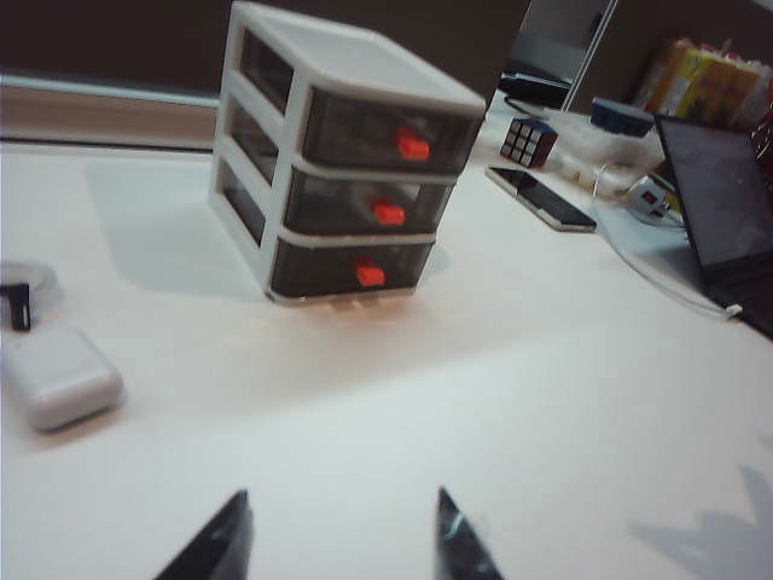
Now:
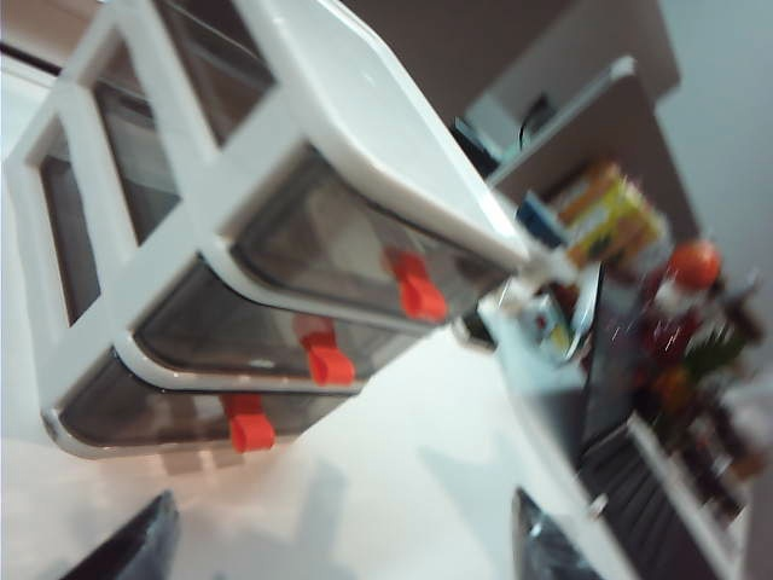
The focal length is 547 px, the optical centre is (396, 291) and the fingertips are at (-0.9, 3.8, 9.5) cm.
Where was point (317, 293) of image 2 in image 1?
[357, 164]
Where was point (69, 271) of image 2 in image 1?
[250, 225]
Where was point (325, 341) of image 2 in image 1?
[382, 202]
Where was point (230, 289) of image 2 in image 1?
[312, 177]
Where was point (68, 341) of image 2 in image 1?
[261, 254]
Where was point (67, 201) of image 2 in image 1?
[240, 199]
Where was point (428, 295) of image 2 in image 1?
[413, 143]
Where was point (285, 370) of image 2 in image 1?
[370, 230]
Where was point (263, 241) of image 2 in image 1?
[316, 145]
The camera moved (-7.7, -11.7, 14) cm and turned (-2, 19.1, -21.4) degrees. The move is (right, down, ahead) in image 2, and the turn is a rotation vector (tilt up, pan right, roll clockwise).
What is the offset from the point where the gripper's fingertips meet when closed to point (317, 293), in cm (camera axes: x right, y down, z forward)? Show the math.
Match in image 1: (357, 164)
Lens distortion: small
Corrected for the turn = (357, 164) rotated by (2, -19.1, 21.4) degrees = (224, 93)
Parallax in y = 93 - 293 = -200 px
Pixels from centre = 93 - 291 = -198 px
Depth = (focal length * move down - pixels from centre * move ahead) / parallax = (547 * (-11.7) - (-198) * 14) / (-200) = (-6399.9 - (-2772)) / (-200) = -3627.9 / (-200) = 18.1 cm
Right of the camera = (x - centre x) * depth / focal length = (317 - 396) * 18.1 / 547 = -2.6 cm
Down from the camera = (y - centre y) * depth / focal length = (293 - 291) * 18.1 / 547 = 0.1 cm
Offset = (right, down, depth) - fingertips = (-2.6, 0.1, 18.1) - (-0.9, 3.8, 9.5) = (-1.7, -3.7, 8.6) cm
Between the fingers? no
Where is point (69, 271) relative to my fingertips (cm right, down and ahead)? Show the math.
Match in image 1: (250, 225)
Lens distortion: small
Corrected for the turn = (250, 225) rotated by (2, -19.1, 21.4) degrees = (76, 100)
Parallax in y = 100 - 271 = -171 px
Pixels from centre = 100 - 291 = -191 px
Depth = (focal length * move down - pixels from centre * move ahead) / parallax = (547 * (-11.7) - (-191) * 14) / (-171) = (-6399.9 - (-2674)) / (-171) = -3725.9 / (-171) = 21.8 cm
Right of the camera = (x - centre x) * depth / focal length = (69 - 396) * 21.8 / 547 = -13.0 cm
Down from the camera = (y - centre y) * depth / focal length = (271 - 291) * 21.8 / 547 = -0.8 cm
Offset = (right, down, depth) - fingertips = (-13.0, -0.8, 21.8) - (-0.9, 3.8, 9.5) = (-12.1, -4.6, 12.3) cm
Between the fingers? no
